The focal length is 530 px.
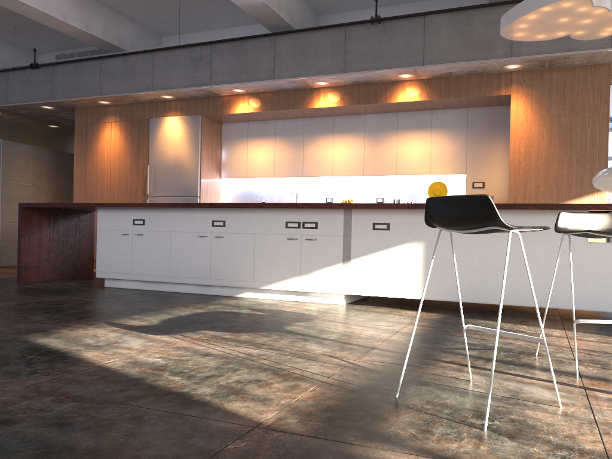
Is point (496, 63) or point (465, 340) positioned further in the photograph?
point (496, 63)

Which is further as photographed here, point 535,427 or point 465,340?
point 465,340

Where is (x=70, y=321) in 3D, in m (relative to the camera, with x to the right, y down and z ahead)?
(-1.84, 0.58, 3.77)

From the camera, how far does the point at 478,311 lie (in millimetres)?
4816

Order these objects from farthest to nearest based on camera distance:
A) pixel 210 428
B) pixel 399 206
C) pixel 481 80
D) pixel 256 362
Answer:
pixel 481 80, pixel 399 206, pixel 256 362, pixel 210 428

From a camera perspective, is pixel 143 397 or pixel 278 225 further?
pixel 278 225

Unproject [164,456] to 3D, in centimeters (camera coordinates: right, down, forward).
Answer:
(-48, 63, 156)

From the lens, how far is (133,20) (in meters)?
8.32

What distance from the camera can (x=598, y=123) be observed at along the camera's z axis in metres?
6.11

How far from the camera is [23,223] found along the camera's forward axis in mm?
6398

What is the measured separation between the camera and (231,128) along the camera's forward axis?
852 centimetres

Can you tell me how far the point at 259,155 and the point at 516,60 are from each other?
13.2 ft

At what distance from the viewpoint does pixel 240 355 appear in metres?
2.85

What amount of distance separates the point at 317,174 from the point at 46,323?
4923mm

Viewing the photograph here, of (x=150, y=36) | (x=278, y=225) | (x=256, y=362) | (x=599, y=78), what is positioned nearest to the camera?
(x=256, y=362)

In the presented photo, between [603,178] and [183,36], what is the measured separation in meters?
8.28

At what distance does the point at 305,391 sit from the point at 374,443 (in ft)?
1.96

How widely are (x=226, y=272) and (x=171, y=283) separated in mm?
750

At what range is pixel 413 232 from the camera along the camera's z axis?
4.77 metres

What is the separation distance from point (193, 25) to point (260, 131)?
2.06 meters

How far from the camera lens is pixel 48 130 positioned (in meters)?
10.0

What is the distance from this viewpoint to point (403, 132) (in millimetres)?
7505

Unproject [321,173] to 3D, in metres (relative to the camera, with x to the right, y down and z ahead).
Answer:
(-0.10, -1.01, 7.96)
